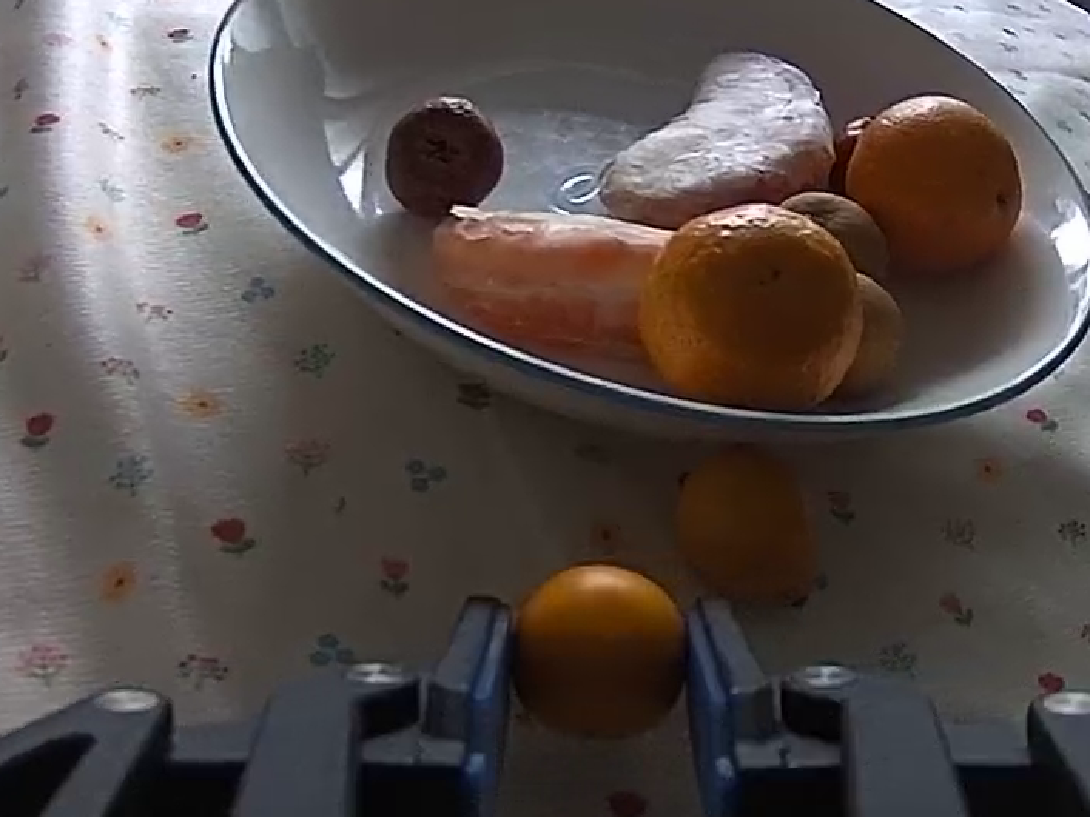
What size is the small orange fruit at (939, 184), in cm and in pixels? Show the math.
True size ≈ 4.2 cm
Opposite edges: (887, 108), (989, 257)
Size in the image = sqrt((989 - 887)^2 + (257 - 108)^2) = 181 px
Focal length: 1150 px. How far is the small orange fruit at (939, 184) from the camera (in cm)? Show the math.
Distance = focal length * true size / size in the image = 1150 * 4.2 / 181 = 26.7 cm
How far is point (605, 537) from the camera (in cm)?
20.6
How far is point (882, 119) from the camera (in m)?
0.258
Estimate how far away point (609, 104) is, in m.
0.307
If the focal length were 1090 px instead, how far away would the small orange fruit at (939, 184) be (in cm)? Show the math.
Distance = focal length * true size / size in the image = 1090 * 4.2 / 181 = 25.3 cm
